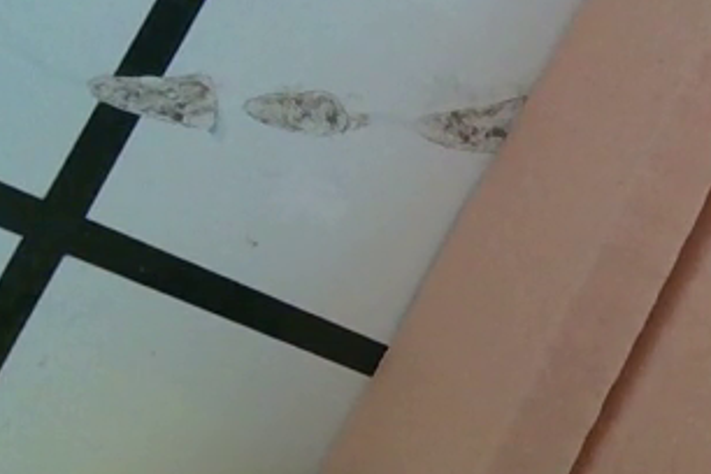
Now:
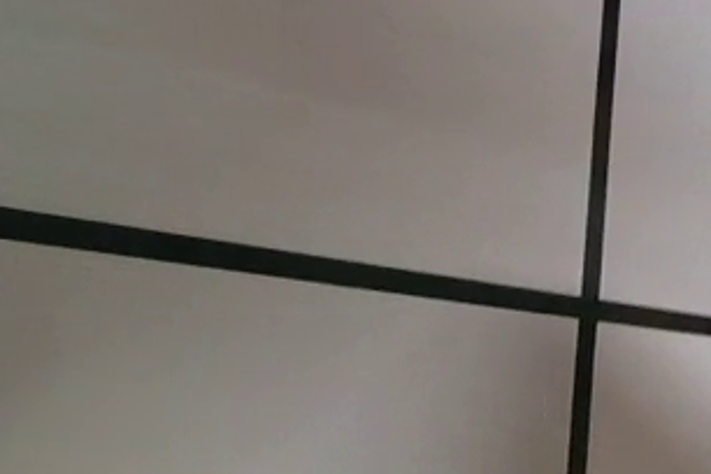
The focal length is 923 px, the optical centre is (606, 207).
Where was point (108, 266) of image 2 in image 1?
out of view
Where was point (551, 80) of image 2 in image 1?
out of view
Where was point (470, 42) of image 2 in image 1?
out of view
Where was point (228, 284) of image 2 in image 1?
out of view
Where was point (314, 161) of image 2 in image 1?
out of view
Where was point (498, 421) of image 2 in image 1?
out of view
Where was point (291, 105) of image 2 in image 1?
out of view
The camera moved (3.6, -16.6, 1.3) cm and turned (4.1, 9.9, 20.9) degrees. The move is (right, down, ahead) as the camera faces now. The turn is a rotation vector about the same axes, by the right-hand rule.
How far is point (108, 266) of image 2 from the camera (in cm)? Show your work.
Same point in image 1: out of view, so can't triangulate
Estimated depth ≈ 11.9 cm
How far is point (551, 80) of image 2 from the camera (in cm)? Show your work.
Same point in image 1: out of view, so can't triangulate
Estimated depth ≈ 16.4 cm
